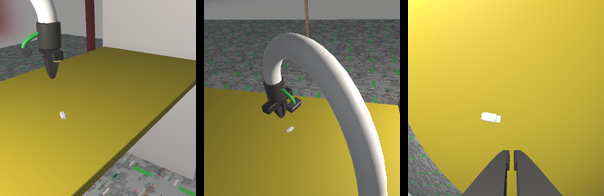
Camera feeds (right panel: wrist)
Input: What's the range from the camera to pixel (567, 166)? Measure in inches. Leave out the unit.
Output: 10.1
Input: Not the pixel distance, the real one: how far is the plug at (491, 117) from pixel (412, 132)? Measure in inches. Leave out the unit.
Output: 70.6
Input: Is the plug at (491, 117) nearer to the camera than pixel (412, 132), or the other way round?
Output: plug at (491, 117)
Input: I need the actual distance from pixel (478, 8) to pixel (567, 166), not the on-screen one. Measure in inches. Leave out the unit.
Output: 17.9
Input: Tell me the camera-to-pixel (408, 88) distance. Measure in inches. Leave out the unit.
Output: 9.2
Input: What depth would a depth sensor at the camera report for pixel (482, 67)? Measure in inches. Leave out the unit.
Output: 8.5
